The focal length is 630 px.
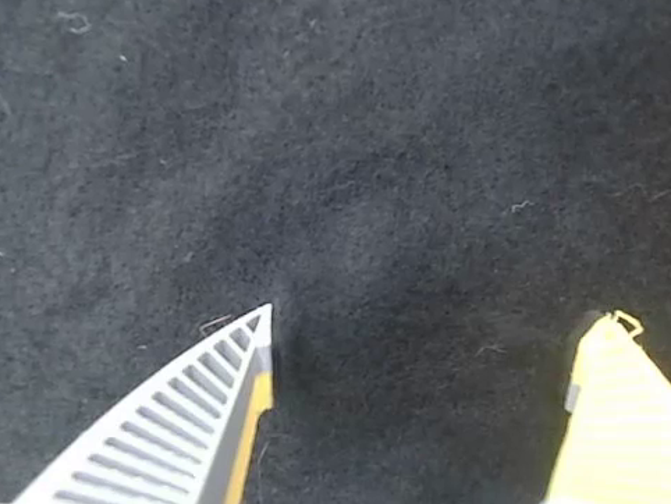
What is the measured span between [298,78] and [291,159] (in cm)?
1.6

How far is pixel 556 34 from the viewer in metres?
0.13

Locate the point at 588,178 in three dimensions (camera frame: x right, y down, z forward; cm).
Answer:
(5.1, -1.5, 13.0)

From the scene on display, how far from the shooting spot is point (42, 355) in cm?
13.1

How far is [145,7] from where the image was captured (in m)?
0.12

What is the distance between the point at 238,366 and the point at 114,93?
6.0 centimetres

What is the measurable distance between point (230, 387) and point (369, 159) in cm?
5.3

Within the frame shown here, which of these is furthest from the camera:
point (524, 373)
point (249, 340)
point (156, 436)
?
point (524, 373)

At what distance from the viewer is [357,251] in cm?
13.1

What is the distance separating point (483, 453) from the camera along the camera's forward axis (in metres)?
0.14

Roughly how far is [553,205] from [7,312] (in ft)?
0.37

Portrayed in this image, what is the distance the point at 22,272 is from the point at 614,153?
123 mm

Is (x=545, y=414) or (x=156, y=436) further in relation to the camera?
(x=545, y=414)

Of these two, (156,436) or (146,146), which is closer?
(156,436)

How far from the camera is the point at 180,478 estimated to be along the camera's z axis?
3.37 inches

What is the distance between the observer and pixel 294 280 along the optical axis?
131mm

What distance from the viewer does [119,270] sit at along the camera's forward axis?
0.13 meters

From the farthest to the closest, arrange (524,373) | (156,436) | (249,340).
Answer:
(524,373) → (249,340) → (156,436)

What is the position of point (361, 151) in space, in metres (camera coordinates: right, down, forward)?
(0.005, -0.020, 0.128)

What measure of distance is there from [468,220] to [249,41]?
0.06m

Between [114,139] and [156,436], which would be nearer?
[156,436]

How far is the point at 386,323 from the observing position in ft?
0.44

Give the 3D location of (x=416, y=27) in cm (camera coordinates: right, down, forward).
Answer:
(1.6, -4.5, 12.5)
